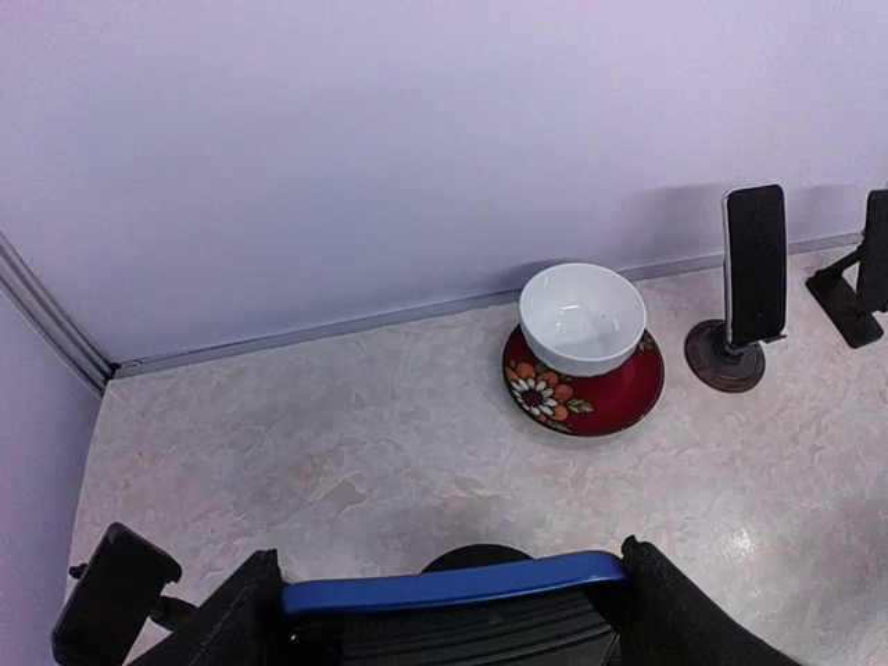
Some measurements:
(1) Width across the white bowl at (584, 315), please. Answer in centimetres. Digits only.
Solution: 11.5
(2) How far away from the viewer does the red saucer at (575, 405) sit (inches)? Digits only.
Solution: 17.5
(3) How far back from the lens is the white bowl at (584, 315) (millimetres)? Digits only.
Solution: 476
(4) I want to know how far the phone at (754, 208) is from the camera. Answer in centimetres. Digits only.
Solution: 35.4
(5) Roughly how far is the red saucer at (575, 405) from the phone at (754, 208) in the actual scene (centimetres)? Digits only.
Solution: 24.3
